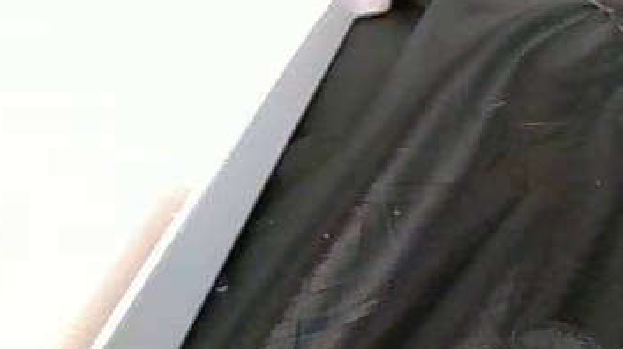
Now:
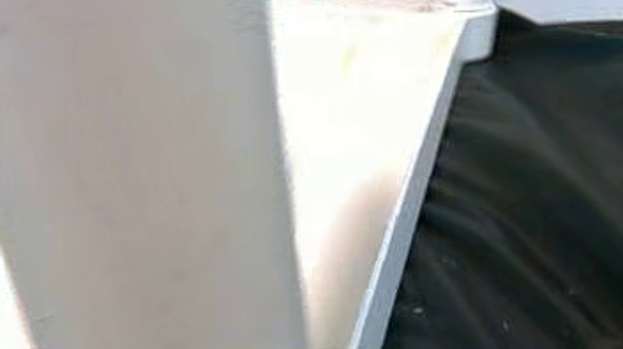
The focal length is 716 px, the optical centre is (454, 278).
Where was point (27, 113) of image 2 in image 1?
out of view
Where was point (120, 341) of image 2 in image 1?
out of view
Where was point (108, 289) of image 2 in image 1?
out of view
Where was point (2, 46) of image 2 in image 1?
out of view
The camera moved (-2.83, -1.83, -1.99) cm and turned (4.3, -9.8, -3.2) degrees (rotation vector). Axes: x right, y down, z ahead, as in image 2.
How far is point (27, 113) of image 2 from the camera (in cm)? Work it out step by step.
Same point in image 1: out of view, so can't triangulate
Estimated depth: about 7.5 cm
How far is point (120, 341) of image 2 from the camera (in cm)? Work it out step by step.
Same point in image 1: out of view, so can't triangulate
Estimated depth: about 8.7 cm
